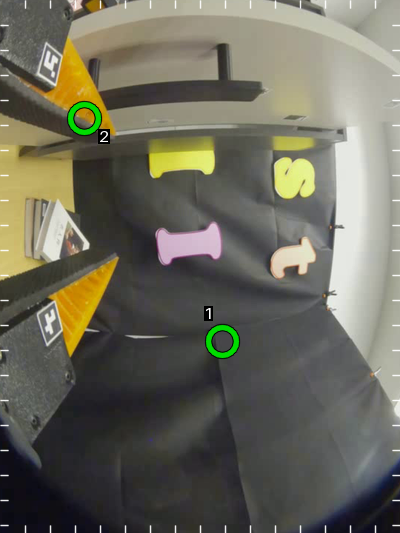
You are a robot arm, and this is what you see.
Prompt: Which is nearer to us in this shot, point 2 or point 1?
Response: point 2

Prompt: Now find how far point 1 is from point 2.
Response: approx. 99.2 centimetres

